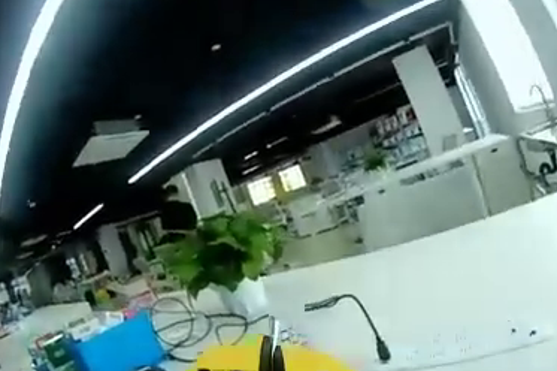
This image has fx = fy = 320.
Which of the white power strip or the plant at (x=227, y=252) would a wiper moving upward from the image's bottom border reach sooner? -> the white power strip
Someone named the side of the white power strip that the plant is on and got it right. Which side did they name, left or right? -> left
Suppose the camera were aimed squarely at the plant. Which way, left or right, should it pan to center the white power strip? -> right
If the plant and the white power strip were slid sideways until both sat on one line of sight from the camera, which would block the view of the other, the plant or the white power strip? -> the white power strip
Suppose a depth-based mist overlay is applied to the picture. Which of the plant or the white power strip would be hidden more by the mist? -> the plant
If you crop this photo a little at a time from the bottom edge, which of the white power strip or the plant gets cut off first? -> the white power strip
